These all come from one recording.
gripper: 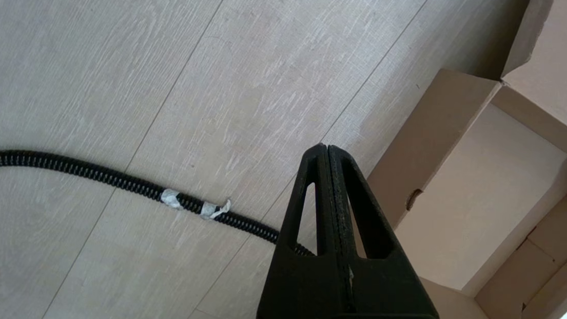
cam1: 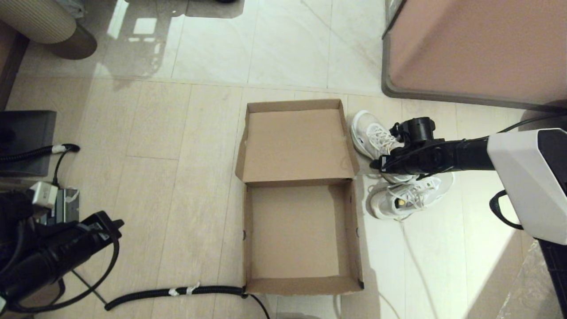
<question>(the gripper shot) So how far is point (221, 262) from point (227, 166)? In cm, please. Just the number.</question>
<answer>17.2</answer>
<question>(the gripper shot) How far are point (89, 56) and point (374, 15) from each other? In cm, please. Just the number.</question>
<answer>36.1</answer>
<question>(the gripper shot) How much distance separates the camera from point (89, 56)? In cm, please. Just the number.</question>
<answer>42.4</answer>
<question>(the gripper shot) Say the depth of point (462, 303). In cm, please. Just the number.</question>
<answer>55.2</answer>
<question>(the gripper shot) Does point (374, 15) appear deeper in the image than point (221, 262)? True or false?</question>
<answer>False.</answer>
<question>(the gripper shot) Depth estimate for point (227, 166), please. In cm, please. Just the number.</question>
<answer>48.5</answer>
